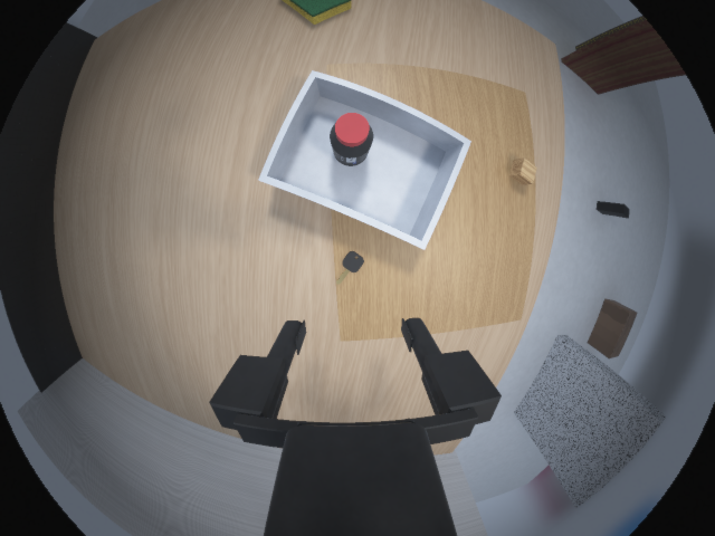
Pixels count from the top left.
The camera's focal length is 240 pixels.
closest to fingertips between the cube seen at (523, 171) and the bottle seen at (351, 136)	The bottle
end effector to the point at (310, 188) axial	15.4 cm
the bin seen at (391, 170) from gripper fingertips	20.4 cm
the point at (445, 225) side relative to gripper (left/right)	Right
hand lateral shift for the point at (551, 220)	Right by 33.4 cm
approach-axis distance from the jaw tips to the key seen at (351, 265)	15.4 cm
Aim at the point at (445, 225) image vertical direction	Up
